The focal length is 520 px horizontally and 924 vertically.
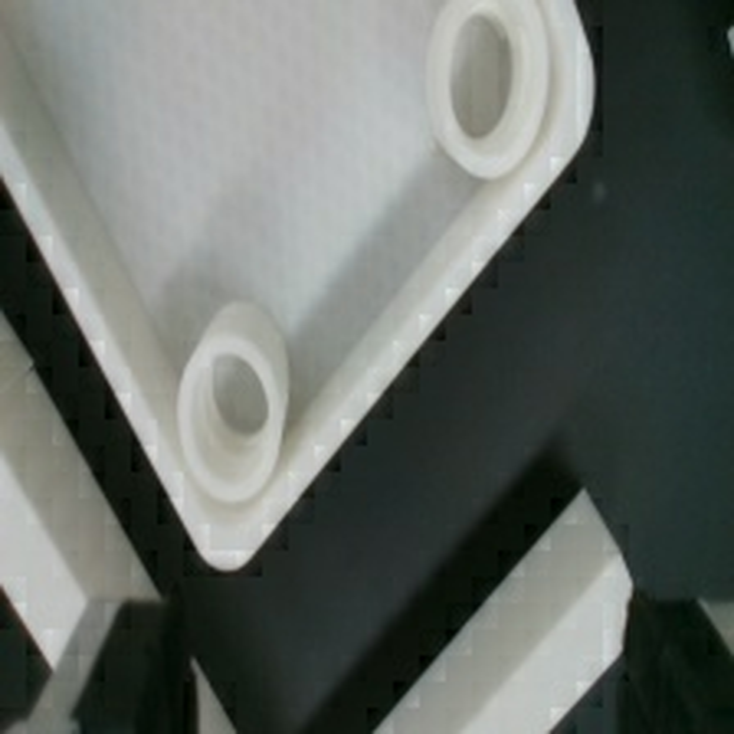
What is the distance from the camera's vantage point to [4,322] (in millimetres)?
178

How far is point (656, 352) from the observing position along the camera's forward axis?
19.9cm

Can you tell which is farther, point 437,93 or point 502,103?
point 502,103

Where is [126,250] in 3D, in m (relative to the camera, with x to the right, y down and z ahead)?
(-0.087, -0.022, 0.184)

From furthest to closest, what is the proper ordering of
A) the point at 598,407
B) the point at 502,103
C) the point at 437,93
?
the point at 598,407 > the point at 502,103 > the point at 437,93

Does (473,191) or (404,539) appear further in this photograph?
(404,539)

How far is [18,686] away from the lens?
0.694 ft

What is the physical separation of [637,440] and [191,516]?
0.551 ft

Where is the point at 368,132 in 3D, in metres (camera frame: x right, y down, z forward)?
(-0.001, -0.045, 0.181)

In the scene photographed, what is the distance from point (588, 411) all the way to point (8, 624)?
0.235 meters

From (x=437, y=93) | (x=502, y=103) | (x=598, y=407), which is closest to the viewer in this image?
(x=437, y=93)

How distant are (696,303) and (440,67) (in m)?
0.116

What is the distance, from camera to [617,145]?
0.186m

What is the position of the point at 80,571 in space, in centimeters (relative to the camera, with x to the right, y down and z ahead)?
(-9.8, 4.0, 17.4)

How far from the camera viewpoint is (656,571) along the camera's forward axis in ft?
0.704

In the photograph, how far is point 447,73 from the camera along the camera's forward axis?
6.17 inches

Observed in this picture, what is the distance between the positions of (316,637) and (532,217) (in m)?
0.125

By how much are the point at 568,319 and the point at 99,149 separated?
171 millimetres

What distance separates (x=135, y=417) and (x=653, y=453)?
19.3 cm

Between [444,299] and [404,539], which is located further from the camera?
[404,539]

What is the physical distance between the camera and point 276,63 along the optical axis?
0.176 m

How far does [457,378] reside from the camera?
0.197 m

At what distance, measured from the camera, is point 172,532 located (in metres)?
0.202
